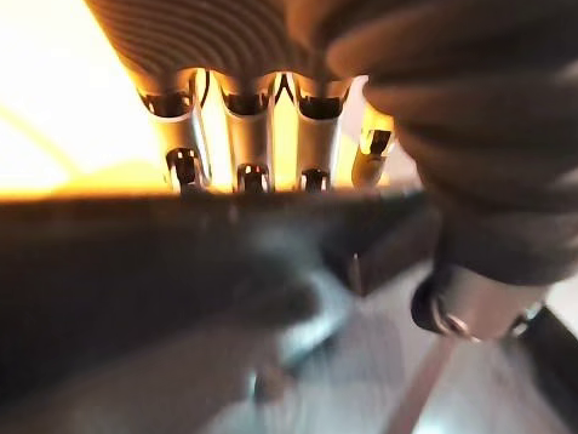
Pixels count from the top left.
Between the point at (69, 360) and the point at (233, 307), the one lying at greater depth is the point at (233, 307).
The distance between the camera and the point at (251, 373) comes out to 12 cm.
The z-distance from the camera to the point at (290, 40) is 7 cm.
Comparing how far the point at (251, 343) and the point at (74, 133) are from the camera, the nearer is the point at (251, 343).
